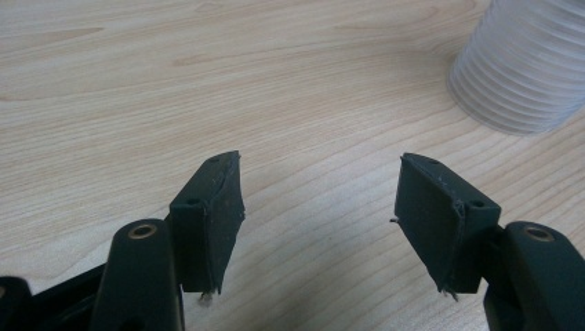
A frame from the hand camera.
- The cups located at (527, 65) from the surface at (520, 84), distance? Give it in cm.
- 1.0cm
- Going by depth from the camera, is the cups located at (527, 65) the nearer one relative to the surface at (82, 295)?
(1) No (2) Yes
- 1
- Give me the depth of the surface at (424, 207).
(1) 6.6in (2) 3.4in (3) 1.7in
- 2
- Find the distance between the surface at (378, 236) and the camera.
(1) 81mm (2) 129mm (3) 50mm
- 2
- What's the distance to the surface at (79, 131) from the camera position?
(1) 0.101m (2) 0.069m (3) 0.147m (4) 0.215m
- 3
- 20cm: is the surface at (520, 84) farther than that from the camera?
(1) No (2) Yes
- 1
